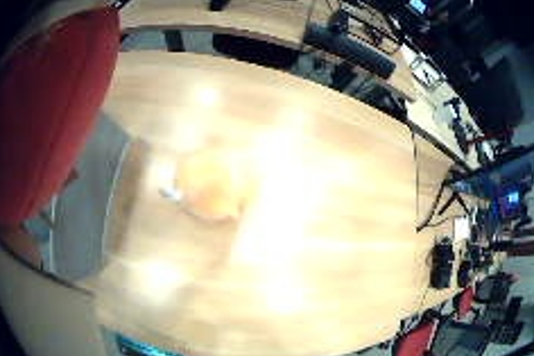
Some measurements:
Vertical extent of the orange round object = 0.102 metres
